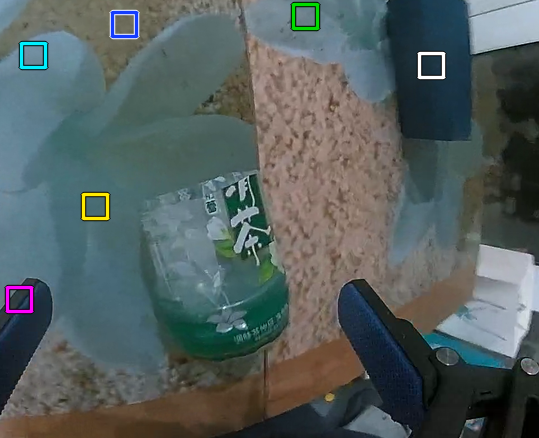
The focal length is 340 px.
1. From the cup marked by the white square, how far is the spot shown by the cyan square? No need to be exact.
260 mm
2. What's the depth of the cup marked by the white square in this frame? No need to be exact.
217 mm
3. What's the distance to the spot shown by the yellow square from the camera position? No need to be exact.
159 mm
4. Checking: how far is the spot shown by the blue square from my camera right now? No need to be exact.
150 mm
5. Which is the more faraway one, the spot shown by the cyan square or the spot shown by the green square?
The spot shown by the green square
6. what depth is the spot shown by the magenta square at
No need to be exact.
79 mm
